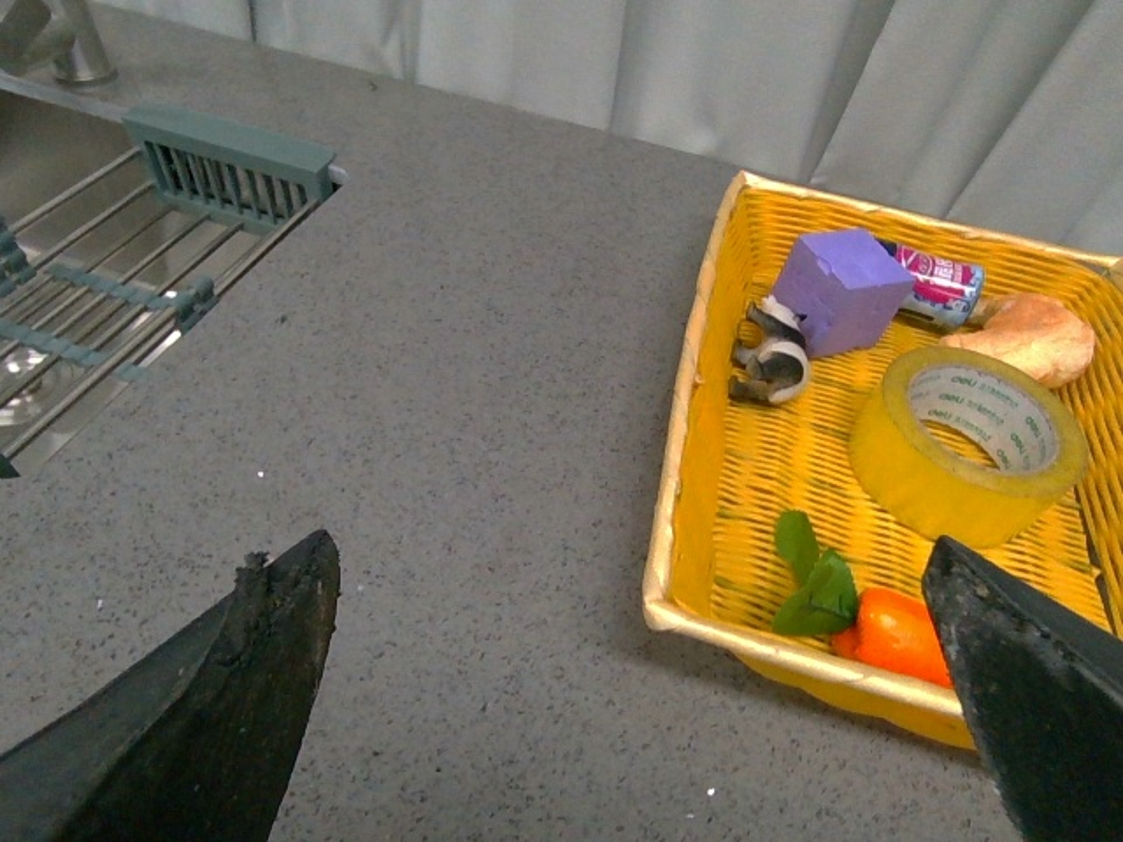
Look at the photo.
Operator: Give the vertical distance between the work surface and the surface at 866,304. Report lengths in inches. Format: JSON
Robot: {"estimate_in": 2.0}
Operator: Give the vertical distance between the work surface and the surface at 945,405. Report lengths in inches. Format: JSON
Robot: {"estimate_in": 0.8}
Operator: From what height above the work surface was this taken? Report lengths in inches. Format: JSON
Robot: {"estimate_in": 12.2}
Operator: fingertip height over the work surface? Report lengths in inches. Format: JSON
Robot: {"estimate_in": 8.8}
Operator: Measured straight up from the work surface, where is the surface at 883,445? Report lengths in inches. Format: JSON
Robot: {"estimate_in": 1.4}
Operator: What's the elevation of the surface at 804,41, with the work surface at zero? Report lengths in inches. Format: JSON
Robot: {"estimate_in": 4.6}
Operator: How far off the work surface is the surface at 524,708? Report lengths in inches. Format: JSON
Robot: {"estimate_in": 0.0}
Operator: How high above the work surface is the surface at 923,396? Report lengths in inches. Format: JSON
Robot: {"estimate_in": 1.1}
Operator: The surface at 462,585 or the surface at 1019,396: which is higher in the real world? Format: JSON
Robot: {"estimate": "surface at 1019,396"}
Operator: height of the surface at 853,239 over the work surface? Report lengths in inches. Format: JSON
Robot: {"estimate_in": 2.6}
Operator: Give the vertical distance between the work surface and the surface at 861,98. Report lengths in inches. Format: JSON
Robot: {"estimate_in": 3.4}
